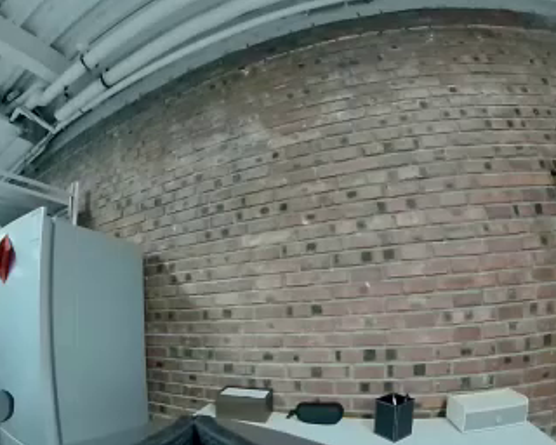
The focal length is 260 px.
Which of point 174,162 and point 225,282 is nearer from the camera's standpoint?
point 225,282

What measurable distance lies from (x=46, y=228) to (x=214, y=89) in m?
1.11

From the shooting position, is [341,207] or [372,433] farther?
[341,207]

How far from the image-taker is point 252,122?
49.80 inches

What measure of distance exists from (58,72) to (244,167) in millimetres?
1367

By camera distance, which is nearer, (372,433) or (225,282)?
(372,433)

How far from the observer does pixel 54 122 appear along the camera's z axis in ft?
4.74

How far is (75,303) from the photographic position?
0.68m

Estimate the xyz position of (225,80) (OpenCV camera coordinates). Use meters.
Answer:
(-0.244, -0.769, 1.385)

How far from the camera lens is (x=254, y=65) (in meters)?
1.37

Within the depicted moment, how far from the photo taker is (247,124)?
127.0cm

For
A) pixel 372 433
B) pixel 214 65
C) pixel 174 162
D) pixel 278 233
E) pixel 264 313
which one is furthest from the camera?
pixel 214 65

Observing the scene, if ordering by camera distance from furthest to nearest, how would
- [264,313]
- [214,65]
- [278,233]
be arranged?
1. [214,65]
2. [278,233]
3. [264,313]

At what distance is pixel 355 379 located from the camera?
34.34 inches

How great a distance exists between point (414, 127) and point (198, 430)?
127.3 centimetres

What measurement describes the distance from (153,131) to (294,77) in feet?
2.63

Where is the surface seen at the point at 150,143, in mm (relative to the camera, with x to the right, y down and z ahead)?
(-687, -478, 1387)

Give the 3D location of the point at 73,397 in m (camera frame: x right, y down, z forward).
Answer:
(-0.644, 0.555, 0.552)

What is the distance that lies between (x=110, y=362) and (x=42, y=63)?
176.9cm

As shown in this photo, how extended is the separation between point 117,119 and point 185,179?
81.2 centimetres

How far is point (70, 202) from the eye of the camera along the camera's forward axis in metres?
1.30

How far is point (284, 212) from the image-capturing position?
43.56 inches

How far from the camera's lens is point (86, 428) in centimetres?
54.9
